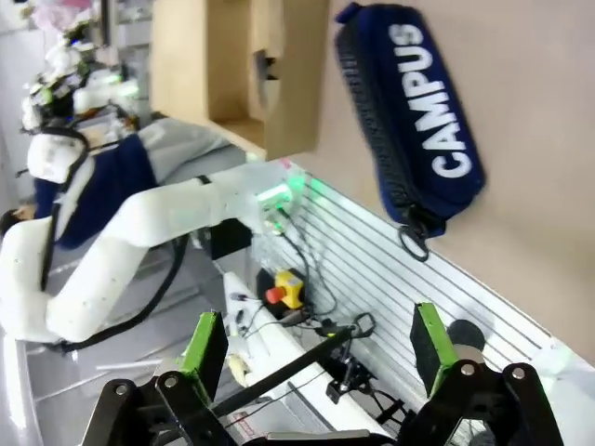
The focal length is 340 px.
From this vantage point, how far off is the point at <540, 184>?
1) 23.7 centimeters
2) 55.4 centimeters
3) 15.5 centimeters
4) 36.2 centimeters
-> 1
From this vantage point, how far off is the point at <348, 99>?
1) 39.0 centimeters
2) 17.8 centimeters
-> 1
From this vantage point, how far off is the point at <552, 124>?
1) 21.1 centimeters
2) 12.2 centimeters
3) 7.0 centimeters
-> 1
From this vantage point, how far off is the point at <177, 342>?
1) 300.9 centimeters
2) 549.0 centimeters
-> 1
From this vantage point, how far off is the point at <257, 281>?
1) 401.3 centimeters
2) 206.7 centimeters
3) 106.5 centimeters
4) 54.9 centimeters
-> 3
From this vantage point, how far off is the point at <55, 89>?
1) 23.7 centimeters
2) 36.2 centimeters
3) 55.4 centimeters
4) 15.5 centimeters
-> 3
